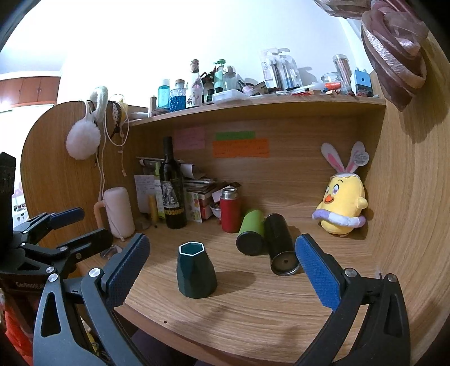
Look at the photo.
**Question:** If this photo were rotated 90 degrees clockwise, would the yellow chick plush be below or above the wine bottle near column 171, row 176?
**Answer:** Below

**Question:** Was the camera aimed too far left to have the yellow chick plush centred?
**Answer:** Yes

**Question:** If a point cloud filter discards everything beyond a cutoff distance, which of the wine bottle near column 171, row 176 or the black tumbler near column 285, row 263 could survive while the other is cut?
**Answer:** The black tumbler

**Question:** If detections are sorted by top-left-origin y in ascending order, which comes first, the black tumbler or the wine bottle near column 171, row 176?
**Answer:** The wine bottle

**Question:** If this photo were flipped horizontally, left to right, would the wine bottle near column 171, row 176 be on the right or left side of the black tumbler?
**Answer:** Right

